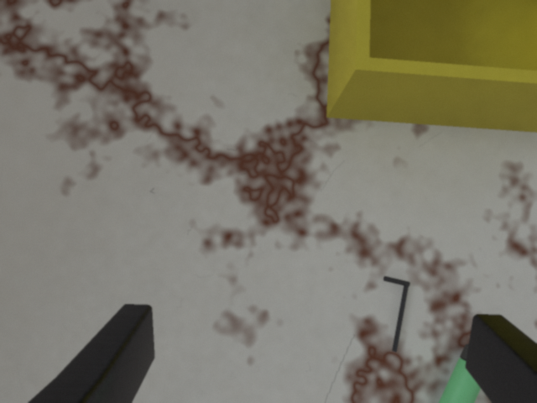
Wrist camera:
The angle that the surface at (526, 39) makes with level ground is 0 deg.
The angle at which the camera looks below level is 82 deg.
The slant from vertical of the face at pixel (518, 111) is 0 deg.
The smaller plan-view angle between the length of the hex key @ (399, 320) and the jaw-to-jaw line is 78 deg.
